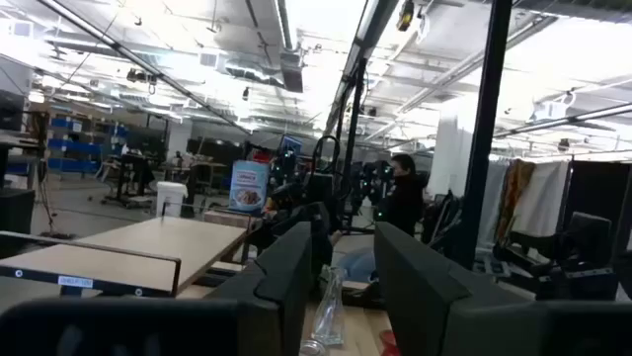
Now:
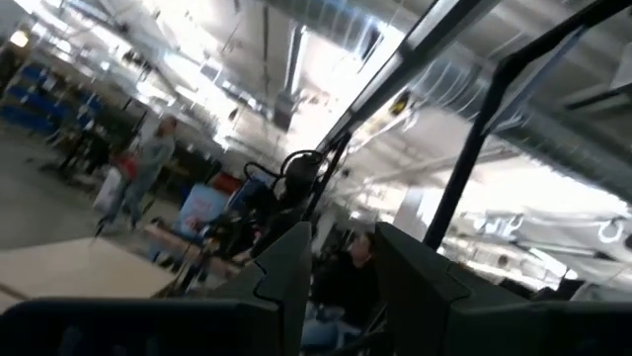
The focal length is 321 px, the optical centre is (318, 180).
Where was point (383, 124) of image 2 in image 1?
[395, 45]
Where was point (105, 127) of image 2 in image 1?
[138, 147]
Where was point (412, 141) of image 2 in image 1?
[430, 52]
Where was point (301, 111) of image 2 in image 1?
[309, 63]
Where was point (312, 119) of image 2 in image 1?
[322, 67]
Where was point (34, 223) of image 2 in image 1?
hidden
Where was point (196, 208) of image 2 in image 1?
[242, 183]
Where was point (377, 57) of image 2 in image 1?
out of view
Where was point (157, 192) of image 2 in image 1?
[205, 190]
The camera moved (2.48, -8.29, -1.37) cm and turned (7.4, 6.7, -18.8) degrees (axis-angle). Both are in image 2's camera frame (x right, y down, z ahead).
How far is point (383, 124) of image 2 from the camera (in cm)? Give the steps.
In image 1: (395, 45)
Lens distortion: small
Without the rotation = (395, 45) rotated by (-7.4, -6.7, 18.8) degrees = (385, 117)
Shift in y = 117 - 124 = -7 px, too small to triangulate
Estimated depth: about 393.5 cm
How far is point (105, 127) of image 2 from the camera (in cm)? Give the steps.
In image 1: (138, 147)
Lens distortion: small
Without the rotation = (138, 147) rotated by (-7.4, -6.7, 18.8) degrees = (105, 121)
Shift in y = 121 - 127 = -6 px, too small to triangulate
Estimated depth: about 497.3 cm
